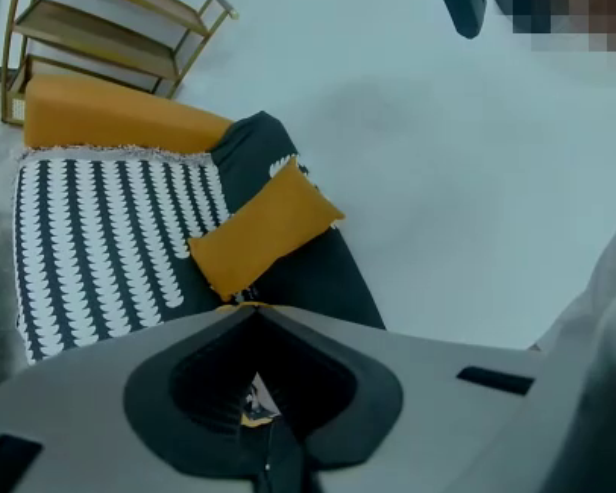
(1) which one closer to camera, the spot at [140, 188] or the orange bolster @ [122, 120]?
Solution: The orange bolster @ [122, 120] is nearer.
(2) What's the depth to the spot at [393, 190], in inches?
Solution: Approximately 24.5 in.
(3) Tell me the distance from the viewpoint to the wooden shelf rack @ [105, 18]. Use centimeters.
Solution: Roughly 38.3 cm.
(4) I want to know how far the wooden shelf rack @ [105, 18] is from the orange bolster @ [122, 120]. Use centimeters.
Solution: ~67.1 cm
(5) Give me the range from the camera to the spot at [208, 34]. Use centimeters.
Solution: I'd estimate 53.6 cm.
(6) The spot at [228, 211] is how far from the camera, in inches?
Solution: 27.6 in, roughly.
